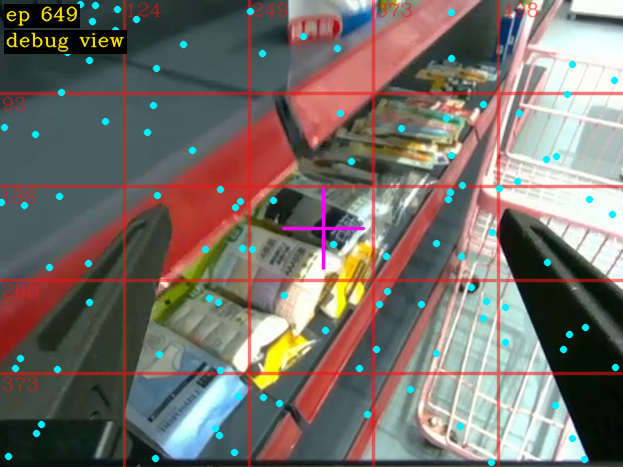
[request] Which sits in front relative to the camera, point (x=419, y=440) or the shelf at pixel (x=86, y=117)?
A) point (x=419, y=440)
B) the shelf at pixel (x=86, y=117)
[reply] B
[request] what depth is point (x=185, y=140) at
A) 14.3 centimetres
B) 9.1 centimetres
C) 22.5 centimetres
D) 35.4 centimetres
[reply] C
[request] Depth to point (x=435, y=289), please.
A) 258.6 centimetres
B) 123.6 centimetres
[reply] B
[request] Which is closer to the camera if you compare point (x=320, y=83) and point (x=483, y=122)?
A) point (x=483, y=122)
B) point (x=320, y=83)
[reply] B
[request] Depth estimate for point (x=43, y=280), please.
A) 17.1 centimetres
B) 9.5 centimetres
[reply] A
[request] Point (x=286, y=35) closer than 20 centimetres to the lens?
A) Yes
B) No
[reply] B
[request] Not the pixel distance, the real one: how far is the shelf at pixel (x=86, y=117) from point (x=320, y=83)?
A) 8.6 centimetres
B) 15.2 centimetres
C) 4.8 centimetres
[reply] B
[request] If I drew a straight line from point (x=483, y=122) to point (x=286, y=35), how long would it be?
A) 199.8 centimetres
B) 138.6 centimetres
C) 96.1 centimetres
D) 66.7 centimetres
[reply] C
